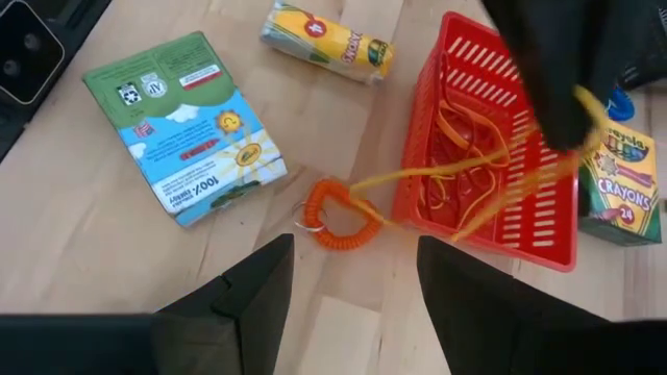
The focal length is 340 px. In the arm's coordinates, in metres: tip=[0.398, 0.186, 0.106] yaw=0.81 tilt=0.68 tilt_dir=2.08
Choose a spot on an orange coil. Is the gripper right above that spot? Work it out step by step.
Orange coil: at (329, 188)
Where the gripper would land: (303, 268)
Offset right in the image ≈ 0.015 m
Offset up in the image ≈ 0.053 m
Image right, in the arm's axes = (cos(yaw), sin(yaw)) = (cos(0.81), sin(0.81)) = (0.689, 0.724)
Image up, in the arm's axes = (-sin(yaw), cos(yaw)) = (-0.724, 0.689)
Move = offset right · image right + offset up · image up = 0.015 · (0.689, 0.724) + 0.053 · (-0.724, 0.689) = (-0.028, 0.047) m
Target = tip + move = (0.398, 0.186) + (-0.028, 0.047) = (0.370, 0.233) m
Distance to move = √((-0.028)² + 0.047²) = 0.055 m
Lined up (within 0.02 m)? 0.055 ≥ 0.02, so no
